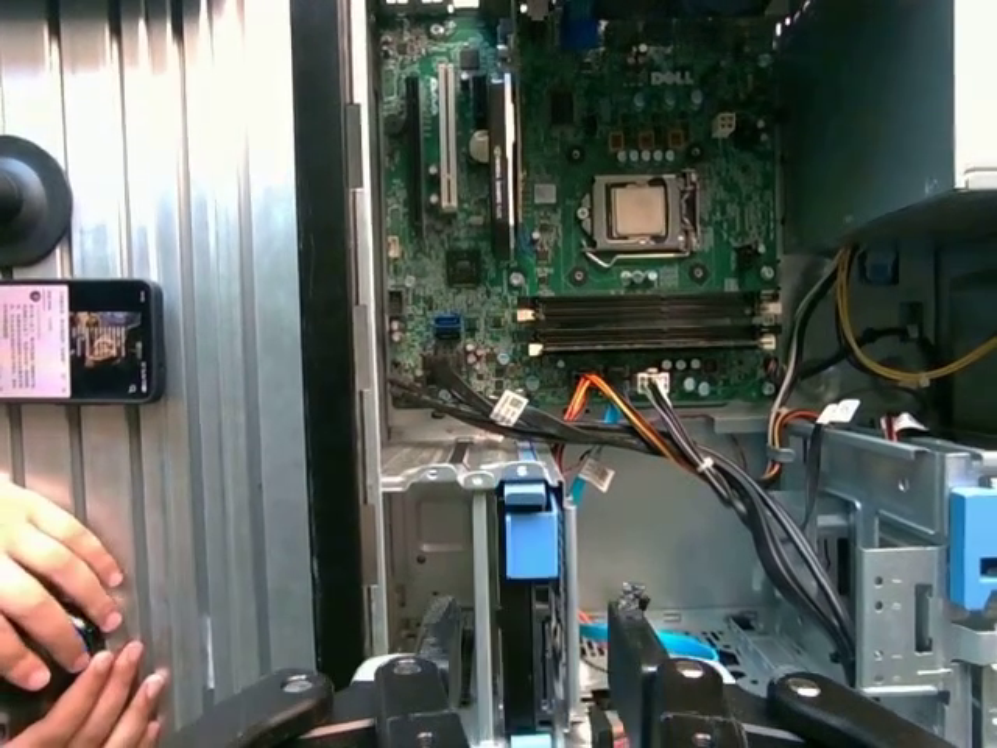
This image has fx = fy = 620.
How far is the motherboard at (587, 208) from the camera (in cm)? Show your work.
Actual span ≈ 24.3 cm
Endpoints: (383, 212), (774, 205)
Span in the image = √((774 − 383)² + (212 − 205)²) = 391 px
Distance = focal length × actual span / span in the image = 620 × 24.3 / 391 = 38.5 cm
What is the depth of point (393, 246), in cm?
37.8
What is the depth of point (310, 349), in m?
0.227
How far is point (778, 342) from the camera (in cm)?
38.6
